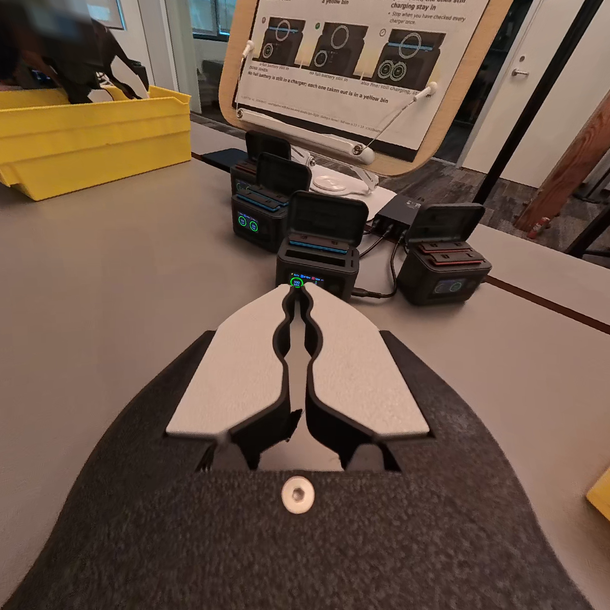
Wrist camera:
Compare the point at [304, 298] with the table @ [115, 279]: which one is closer to the camera?
[A] the point at [304, 298]
[B] the table @ [115, 279]
A
how far is the point at [472, 49] from the table @ [115, 279] in real life
[A] 69.1 centimeters
[B] 41.9 centimeters
B
What's the camera's distance to the point at [183, 53]?
[A] 334.1 centimeters
[B] 175.6 centimeters
A
Let me know the depth of the point at [176, 307].
[A] 13.5 centimeters
[B] 7.2 centimeters
[C] 47.4 centimeters
[D] 25.3 centimeters
D
